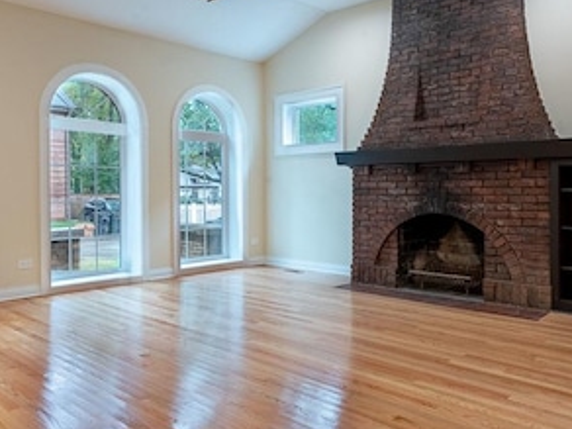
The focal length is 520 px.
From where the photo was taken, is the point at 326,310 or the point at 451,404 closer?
the point at 451,404

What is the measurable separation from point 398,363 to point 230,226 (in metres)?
4.49

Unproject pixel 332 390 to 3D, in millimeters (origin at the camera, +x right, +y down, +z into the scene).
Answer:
(245, 942, 2804)

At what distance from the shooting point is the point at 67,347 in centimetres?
358

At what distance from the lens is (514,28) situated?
4.99 m

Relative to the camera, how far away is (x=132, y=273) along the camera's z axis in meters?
6.24

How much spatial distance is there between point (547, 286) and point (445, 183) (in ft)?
4.44

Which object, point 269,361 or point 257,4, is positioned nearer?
point 269,361

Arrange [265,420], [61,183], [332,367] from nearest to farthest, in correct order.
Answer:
[265,420] → [332,367] → [61,183]

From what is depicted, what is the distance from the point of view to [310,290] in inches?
220

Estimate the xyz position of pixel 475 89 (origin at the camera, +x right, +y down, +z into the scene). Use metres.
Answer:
(1.88, -1.25, 5.20)

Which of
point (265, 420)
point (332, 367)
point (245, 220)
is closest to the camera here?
point (265, 420)

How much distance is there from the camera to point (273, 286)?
5.82 m

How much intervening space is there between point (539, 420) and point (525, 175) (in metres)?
2.85

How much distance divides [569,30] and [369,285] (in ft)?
10.4

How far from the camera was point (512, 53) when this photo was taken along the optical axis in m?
4.99

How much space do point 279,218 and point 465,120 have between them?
118 inches

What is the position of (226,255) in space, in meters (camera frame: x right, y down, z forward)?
(-0.86, 0.58, 7.42)

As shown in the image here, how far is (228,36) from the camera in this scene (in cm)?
657

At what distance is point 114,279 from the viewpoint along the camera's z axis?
5.98 m

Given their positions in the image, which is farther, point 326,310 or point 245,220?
point 245,220

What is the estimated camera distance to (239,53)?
7.07 m

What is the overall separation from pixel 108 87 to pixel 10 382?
4002 mm
